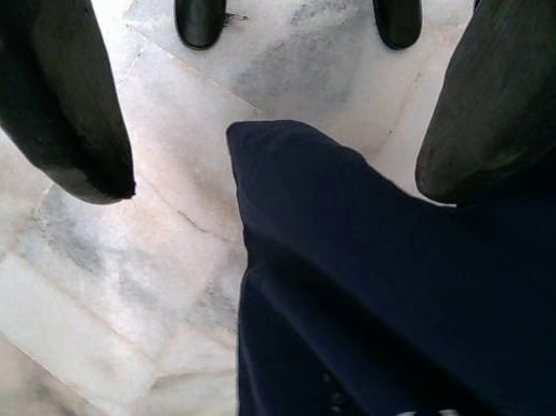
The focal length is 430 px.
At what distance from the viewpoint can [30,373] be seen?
668 mm

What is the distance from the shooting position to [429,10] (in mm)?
673

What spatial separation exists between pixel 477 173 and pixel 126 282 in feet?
2.146

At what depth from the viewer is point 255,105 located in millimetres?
654

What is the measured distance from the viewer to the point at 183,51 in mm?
629

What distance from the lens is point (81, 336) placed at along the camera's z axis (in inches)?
26.44

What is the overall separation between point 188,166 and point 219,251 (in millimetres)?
140

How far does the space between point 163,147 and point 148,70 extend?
11.0cm

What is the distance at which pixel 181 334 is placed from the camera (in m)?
0.697

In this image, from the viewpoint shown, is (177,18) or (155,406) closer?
(177,18)

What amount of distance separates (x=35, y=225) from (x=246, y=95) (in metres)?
0.372

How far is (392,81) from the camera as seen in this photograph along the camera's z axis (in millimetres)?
678

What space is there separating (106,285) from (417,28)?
24.08 inches

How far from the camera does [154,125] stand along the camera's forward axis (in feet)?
2.093

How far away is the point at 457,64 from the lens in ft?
0.297

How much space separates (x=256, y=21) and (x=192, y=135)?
190 mm

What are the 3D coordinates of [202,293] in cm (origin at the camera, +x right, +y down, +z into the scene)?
(-12.2, 13.9, 69.2)

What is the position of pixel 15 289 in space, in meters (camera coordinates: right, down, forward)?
(-0.404, 0.125, 0.645)

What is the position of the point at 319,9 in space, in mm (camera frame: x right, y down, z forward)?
(61, -291, 648)
